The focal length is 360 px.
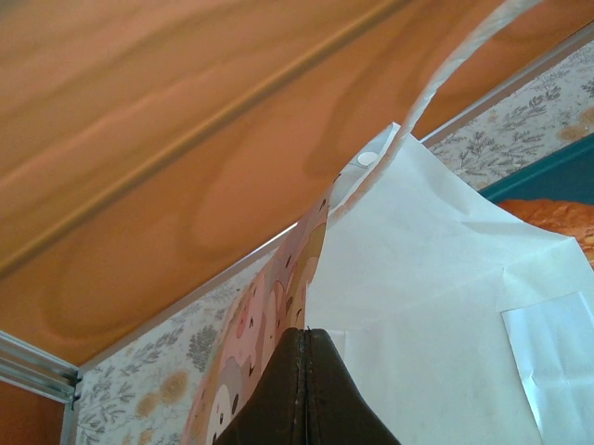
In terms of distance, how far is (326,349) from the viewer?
78 mm

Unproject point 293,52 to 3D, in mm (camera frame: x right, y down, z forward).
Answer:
(-5, -205, 437)

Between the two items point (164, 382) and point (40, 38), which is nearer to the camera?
point (40, 38)

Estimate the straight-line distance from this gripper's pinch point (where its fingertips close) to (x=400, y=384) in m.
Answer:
0.231

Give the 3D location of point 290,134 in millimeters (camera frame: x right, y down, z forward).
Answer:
(-9, -117, 491)

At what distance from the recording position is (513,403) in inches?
10.13

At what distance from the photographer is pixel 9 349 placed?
494mm

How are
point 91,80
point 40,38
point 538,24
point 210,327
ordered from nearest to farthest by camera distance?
point 40,38 < point 91,80 < point 210,327 < point 538,24

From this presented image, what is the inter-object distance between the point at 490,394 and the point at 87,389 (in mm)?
505

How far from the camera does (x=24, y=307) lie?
1.586 feet

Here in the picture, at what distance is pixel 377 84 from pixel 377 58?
34 millimetres

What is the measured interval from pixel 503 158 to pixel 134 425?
55.4 cm

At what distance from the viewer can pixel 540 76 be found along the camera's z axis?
0.513m

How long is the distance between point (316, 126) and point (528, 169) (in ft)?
0.865

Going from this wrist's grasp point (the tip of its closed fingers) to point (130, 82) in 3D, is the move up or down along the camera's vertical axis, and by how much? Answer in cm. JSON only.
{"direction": "up", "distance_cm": 18.4}

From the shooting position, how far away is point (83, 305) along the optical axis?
0.516 meters

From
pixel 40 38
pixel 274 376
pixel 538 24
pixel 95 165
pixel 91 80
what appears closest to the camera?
pixel 274 376

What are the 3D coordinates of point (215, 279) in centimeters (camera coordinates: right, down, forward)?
(-12.2, 8.7, 54.3)

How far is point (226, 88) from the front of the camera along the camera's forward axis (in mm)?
431

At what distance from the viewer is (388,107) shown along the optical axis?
520 mm

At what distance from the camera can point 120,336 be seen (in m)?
0.569

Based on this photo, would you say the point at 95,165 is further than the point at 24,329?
No

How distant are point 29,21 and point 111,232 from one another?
24.4 centimetres

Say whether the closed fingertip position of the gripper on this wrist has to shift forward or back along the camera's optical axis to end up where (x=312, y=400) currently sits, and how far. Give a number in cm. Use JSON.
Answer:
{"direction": "back", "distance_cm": 3.5}

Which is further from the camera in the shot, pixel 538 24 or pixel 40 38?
pixel 538 24

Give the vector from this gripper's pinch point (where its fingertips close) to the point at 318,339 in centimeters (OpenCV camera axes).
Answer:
(0.3, -0.6, -1.3)

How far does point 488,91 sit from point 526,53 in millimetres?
79
